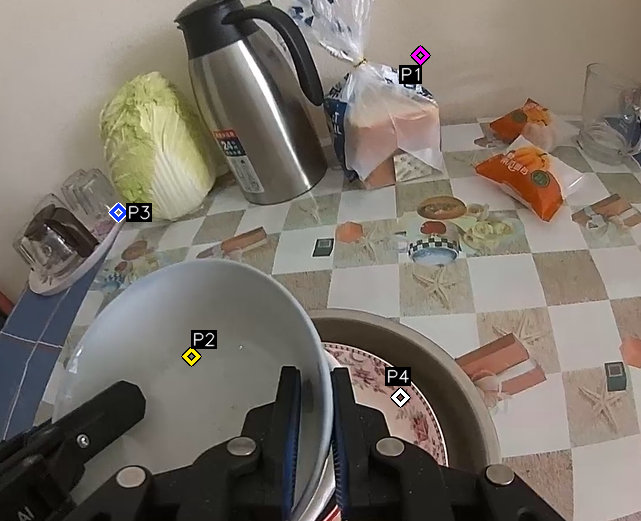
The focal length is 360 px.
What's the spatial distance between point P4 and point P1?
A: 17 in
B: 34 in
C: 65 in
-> A
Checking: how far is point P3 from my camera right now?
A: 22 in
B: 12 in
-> A
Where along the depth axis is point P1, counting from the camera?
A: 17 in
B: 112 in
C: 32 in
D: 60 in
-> A
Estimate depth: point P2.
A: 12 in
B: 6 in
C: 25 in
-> B
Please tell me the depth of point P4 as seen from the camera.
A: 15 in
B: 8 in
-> B
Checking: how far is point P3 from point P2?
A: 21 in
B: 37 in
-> A
